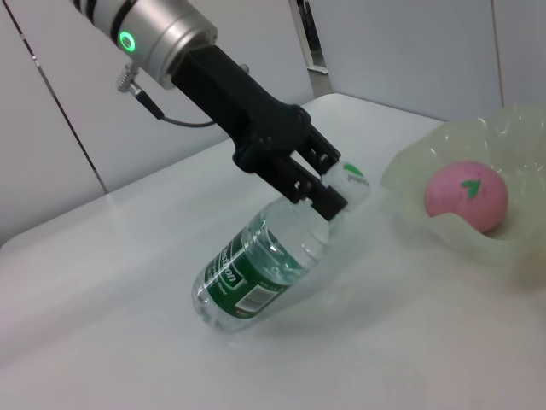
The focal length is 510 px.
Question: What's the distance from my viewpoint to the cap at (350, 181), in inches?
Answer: 14.8

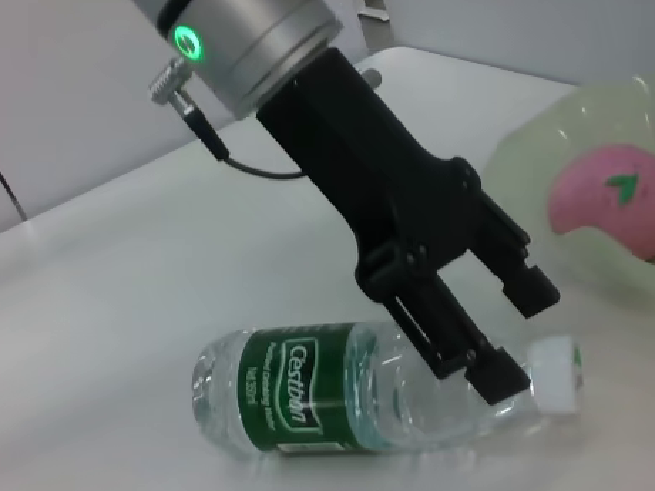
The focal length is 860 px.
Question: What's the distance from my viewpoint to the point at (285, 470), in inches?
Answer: 16.6

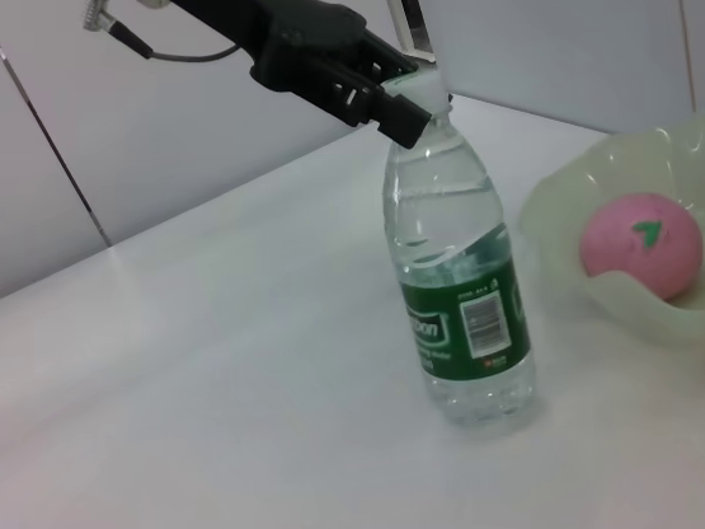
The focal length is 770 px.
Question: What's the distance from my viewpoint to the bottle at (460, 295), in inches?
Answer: 14.9

